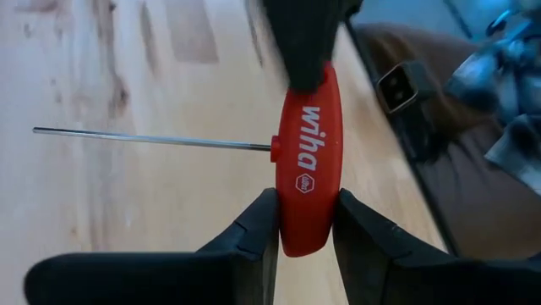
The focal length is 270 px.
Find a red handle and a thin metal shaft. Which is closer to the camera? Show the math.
Red handle: at (307, 145), depth ≈ 9.9 cm
Thin metal shaft: at (164, 140), depth ≈ 22.7 cm
Compare the depths: 9.9 < 22.7
Answer: red handle
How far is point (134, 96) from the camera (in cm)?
23.9
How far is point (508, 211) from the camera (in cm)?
44.7
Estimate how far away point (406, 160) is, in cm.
31.2
